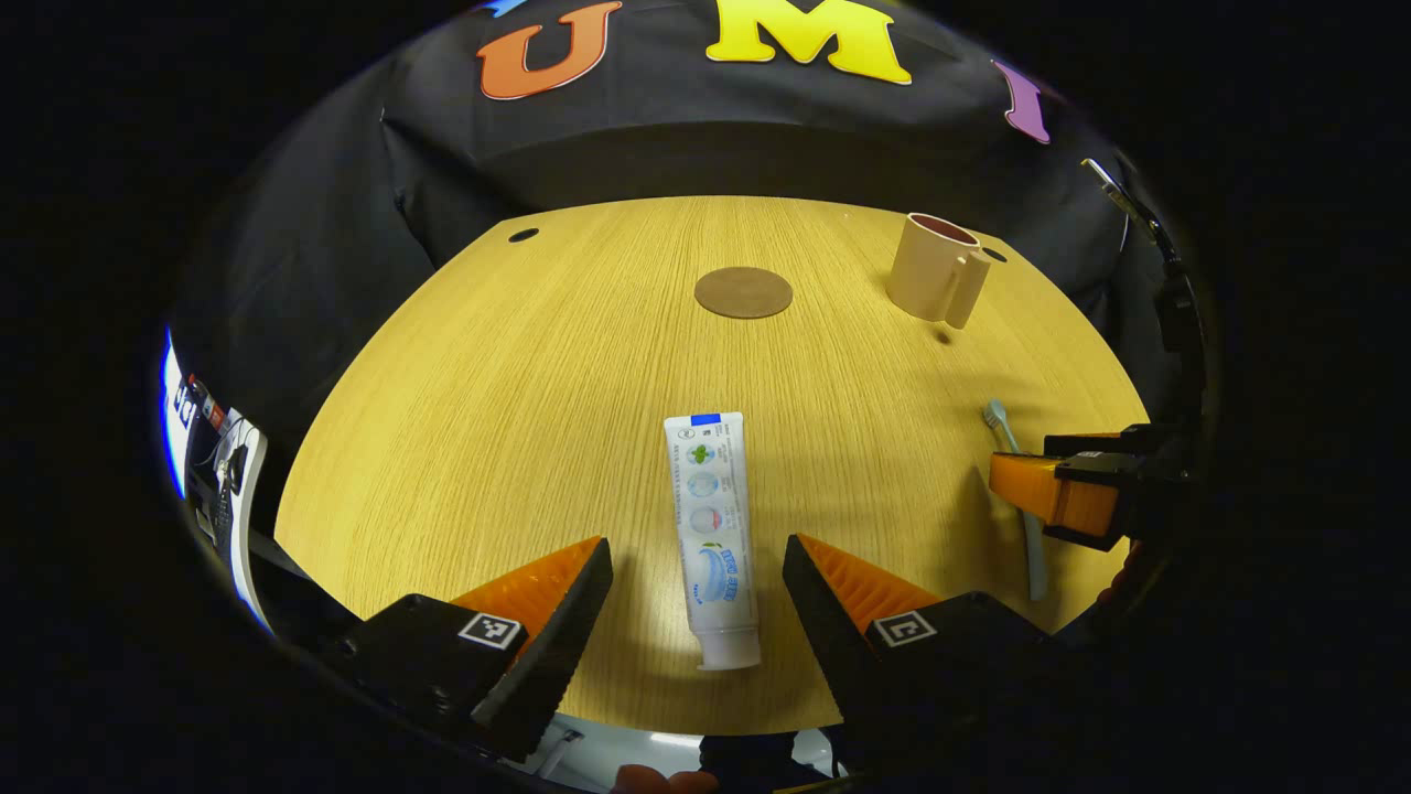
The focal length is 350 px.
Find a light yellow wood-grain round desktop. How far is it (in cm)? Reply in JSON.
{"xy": [529, 419], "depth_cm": 21.4}
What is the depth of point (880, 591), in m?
0.090
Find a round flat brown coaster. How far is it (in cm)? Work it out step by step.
Position in the image: (743, 292)
Edge pixels: (693, 292), (793, 292)
Apparent span = 793 - 693 = 100 px
Real span ≈ 8.6 cm
Distance = focal length × real span / apparent span = 350 × 8.6 / 100 = 30.1 cm
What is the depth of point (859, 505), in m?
0.169
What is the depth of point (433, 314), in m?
0.315
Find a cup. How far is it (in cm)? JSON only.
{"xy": [933, 270], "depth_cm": 22.8}
